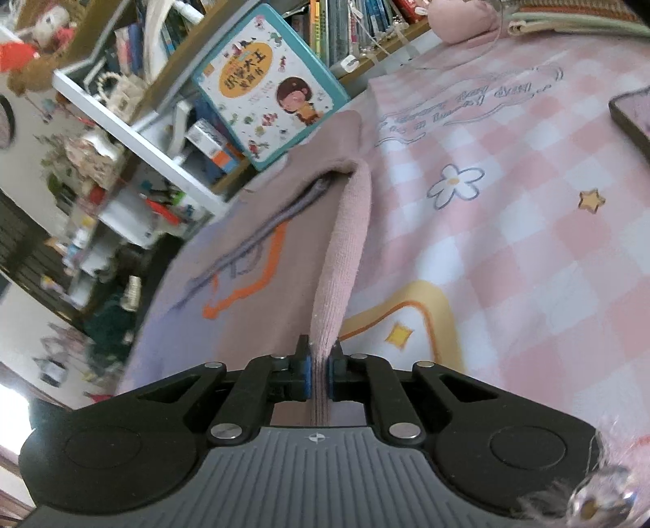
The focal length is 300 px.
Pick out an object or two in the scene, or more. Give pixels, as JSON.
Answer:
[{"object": "pink plush", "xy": [463, 20]}]

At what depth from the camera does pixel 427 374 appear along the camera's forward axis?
80 millimetres

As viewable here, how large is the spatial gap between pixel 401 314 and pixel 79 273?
1499 millimetres

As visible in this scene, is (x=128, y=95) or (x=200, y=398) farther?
(x=128, y=95)

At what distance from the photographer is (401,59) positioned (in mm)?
440

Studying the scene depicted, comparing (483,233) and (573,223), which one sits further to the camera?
(483,233)

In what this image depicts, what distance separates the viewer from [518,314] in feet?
0.35

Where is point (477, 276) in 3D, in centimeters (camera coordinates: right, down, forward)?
(8.1, 0.3, 13.5)

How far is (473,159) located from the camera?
0.595 feet

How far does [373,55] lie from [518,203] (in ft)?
1.57

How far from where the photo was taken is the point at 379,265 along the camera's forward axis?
7.65 inches

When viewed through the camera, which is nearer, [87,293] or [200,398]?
[200,398]

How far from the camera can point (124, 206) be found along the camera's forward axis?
3.103 feet

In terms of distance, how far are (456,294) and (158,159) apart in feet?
2.32

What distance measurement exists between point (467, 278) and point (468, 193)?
0.06 metres

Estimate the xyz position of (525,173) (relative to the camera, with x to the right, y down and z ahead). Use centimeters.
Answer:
(12.6, -5.8, 14.2)

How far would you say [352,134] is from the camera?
0.34 meters

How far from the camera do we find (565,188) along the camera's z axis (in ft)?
0.38
